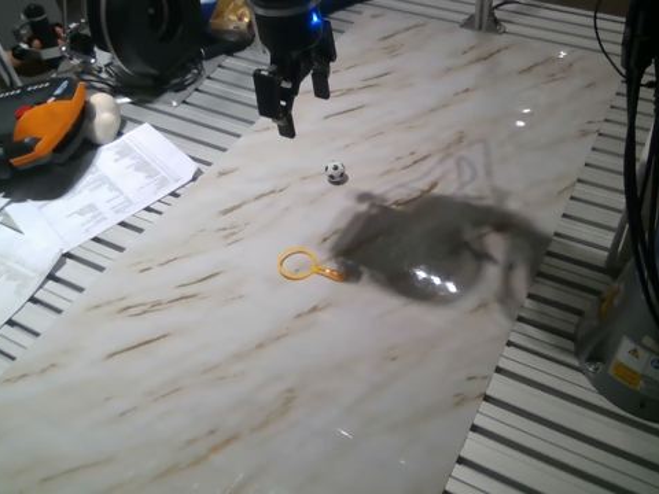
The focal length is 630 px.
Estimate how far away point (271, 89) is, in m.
0.734
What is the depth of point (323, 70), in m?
0.825
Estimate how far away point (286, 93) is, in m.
0.768
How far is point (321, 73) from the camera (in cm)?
83.7
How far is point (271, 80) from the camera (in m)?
0.726
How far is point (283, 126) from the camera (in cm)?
79.2
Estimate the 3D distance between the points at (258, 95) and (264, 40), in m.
0.063
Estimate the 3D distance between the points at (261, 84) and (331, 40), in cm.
13.5
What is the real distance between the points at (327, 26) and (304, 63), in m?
0.071
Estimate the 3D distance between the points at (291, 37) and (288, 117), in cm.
10.3
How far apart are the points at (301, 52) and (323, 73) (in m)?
0.072
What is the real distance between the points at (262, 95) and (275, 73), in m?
0.029
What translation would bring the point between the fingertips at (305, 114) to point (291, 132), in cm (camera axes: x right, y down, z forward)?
-1.3, 3.1, -3.8
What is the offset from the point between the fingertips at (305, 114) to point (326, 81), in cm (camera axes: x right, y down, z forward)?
2.7, -4.4, 0.1
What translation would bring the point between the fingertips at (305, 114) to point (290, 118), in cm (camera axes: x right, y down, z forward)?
-1.2, 1.6, -5.2
